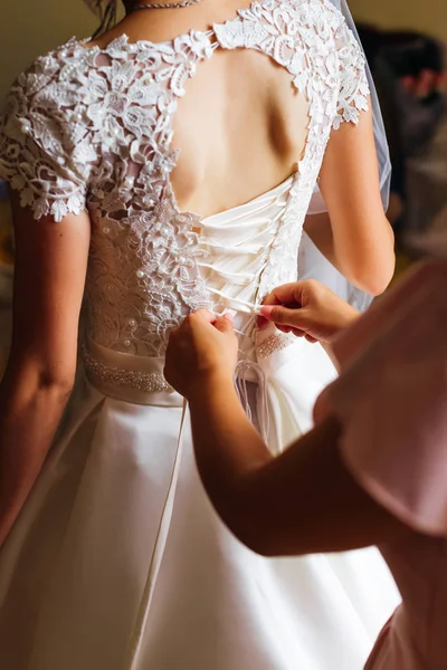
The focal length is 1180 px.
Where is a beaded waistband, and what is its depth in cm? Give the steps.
Position in the image: (129, 376)
Opposite edges: (83, 355), (182, 401)
Apparent span = sqrt((182 - 83)^2 + (401 - 355)^2) = 109 px
Real span ≈ 14.5 cm
Depth = focal length * real span / apparent span = 1180 * 14.5 / 109 = 157.0 cm
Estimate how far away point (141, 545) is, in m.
1.523
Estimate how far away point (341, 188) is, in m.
1.667
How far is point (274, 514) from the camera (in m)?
1.086
